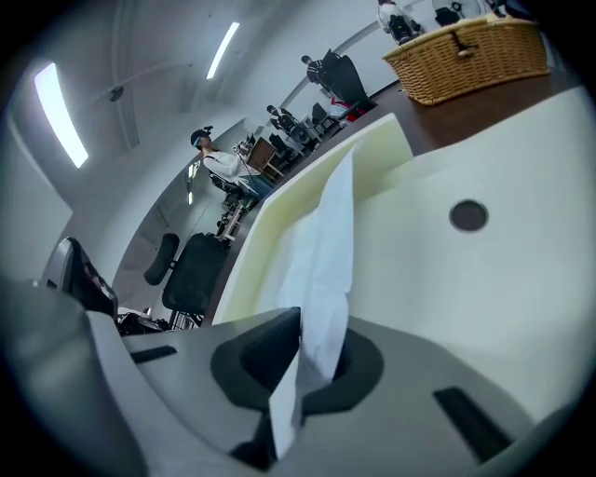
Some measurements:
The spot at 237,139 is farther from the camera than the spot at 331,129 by 0.7 meters.
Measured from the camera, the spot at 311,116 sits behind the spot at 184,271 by 2.4 meters.
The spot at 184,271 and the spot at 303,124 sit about 4.1 meters from each other.
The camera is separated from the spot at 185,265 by 0.7 meters.
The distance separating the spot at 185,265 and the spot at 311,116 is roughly 4.4 meters.
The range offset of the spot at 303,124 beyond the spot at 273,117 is 0.7 meters.
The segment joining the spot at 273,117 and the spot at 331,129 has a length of 1.7 meters.
